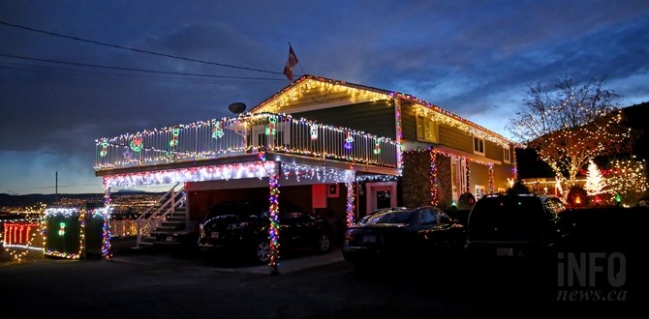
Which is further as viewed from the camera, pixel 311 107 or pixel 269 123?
pixel 311 107

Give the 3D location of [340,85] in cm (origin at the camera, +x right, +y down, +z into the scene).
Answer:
(63, -291, 1930)

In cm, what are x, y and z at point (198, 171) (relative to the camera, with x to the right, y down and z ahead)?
(-351, 34, 1366)

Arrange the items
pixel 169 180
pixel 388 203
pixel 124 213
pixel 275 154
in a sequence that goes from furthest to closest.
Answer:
1. pixel 124 213
2. pixel 388 203
3. pixel 169 180
4. pixel 275 154

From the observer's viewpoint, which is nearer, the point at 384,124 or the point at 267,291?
the point at 267,291

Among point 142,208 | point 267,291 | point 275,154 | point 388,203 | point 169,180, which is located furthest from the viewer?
point 142,208

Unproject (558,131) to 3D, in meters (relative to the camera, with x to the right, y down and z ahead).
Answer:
(11.65, -1.37, 24.47)

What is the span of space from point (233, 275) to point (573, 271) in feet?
23.2

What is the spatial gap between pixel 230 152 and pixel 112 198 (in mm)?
6546

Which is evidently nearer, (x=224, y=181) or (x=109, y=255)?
(x=109, y=255)

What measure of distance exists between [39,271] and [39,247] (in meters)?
6.55

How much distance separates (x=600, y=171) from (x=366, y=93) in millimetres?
13267

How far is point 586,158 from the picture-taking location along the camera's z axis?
24.9 metres

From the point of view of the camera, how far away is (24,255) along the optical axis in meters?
16.7

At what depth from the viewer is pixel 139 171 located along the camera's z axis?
14633mm

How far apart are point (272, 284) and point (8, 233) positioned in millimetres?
15207

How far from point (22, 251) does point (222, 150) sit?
1051 cm

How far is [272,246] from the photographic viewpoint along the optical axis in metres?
11.5

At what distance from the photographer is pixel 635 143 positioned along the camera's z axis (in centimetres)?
2956

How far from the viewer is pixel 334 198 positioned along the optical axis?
18.0 metres

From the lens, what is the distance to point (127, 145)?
1492cm

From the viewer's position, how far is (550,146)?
24422 mm

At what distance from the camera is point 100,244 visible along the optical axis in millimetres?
15094
